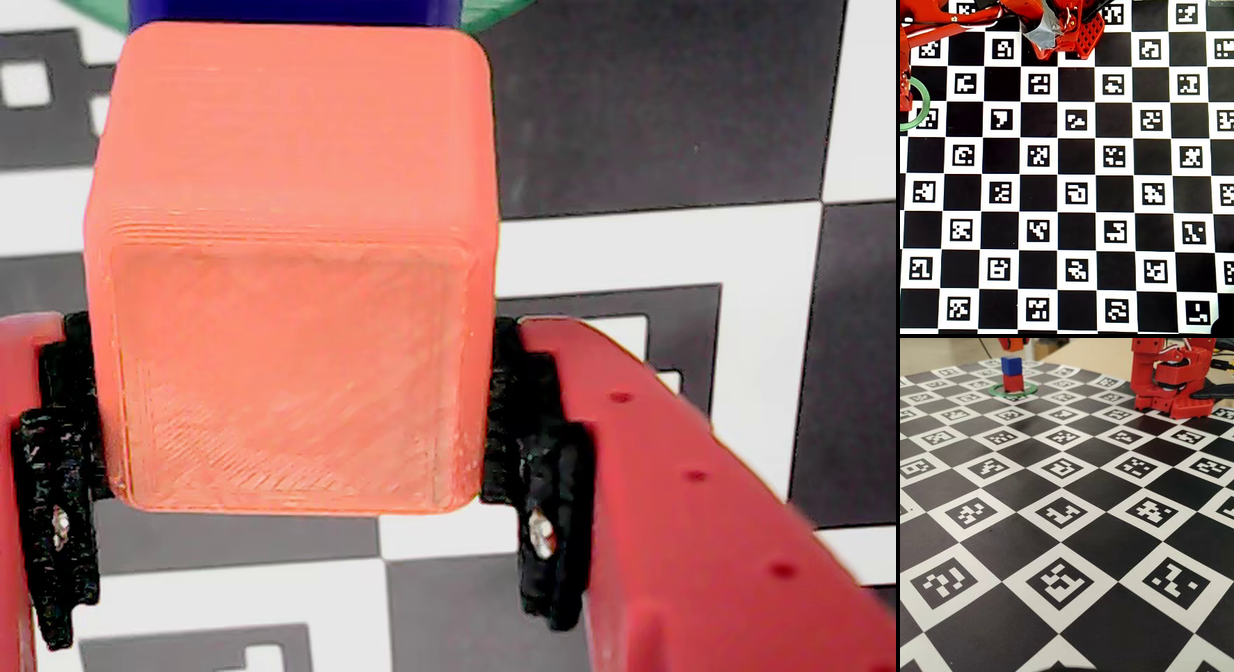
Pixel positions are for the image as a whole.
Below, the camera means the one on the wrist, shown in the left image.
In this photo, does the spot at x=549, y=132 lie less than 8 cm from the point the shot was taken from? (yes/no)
no
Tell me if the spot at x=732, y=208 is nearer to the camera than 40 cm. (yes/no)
yes
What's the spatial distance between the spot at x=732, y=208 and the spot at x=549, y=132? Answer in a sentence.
It comes to 3.3 cm.
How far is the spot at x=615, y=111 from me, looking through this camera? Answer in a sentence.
The camera is 13.3 cm from the spot at x=615, y=111.
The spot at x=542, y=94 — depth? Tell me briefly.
Roughly 13.1 cm.
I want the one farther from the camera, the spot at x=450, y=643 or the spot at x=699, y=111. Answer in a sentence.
The spot at x=450, y=643 sits farther back.
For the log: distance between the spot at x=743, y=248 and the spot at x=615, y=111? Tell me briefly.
Around 3.4 cm, point to point.
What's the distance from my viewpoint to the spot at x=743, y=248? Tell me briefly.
14.8 cm or so.
